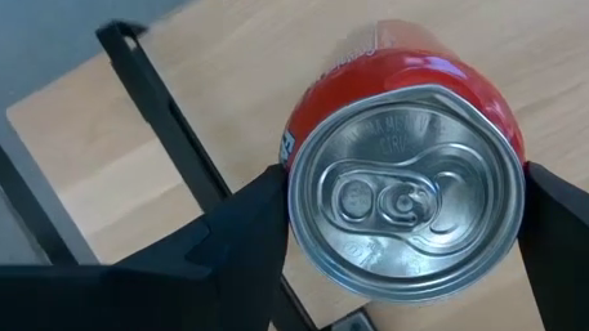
Edge to edge, how wide is the red cola can?

~0.060 metres

